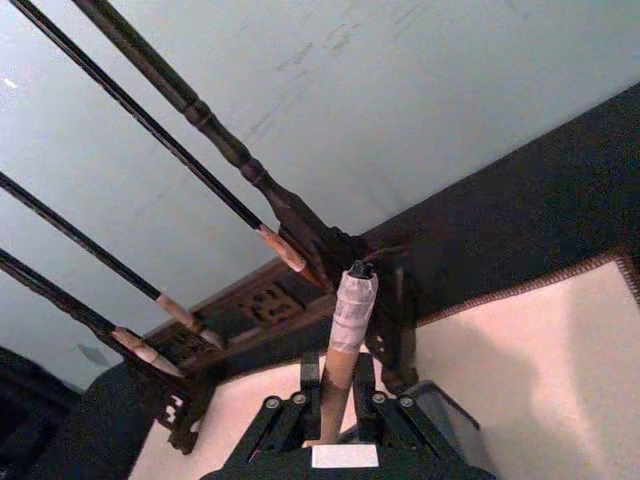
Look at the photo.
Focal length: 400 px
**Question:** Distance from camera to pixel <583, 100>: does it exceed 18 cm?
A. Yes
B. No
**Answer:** A. Yes

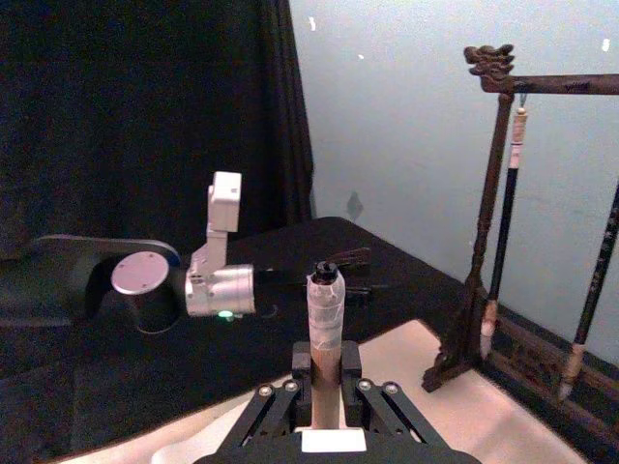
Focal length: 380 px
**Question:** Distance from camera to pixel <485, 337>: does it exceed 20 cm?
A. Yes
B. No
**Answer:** A. Yes

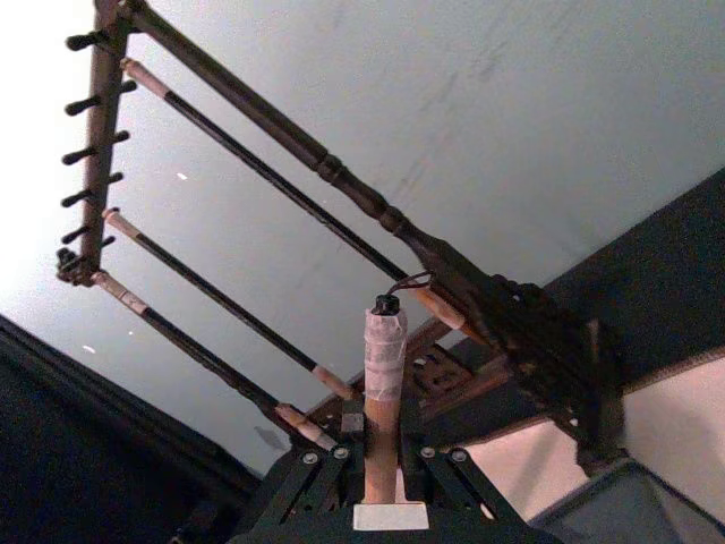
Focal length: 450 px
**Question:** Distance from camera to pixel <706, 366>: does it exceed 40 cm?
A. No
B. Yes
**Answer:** A. No

